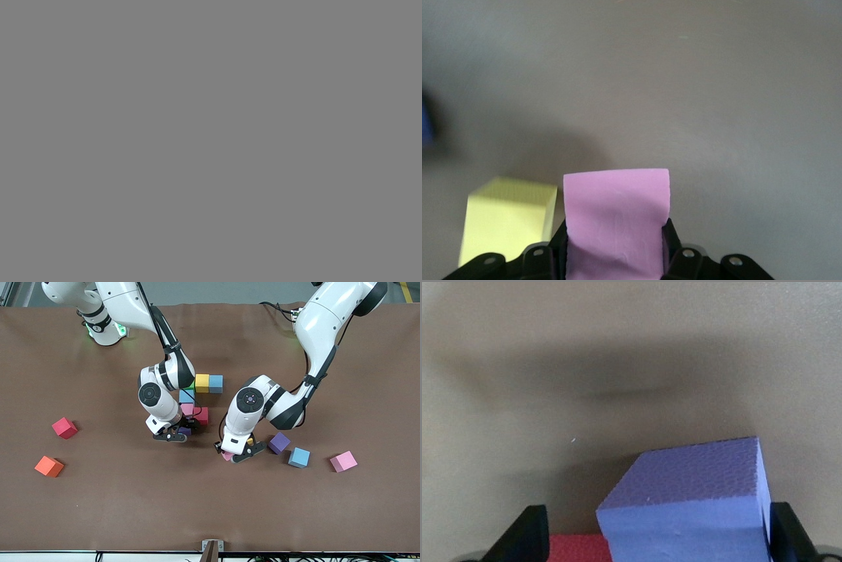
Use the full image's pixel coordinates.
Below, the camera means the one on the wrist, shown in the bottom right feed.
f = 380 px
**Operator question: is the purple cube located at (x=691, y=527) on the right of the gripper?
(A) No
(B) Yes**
(B)

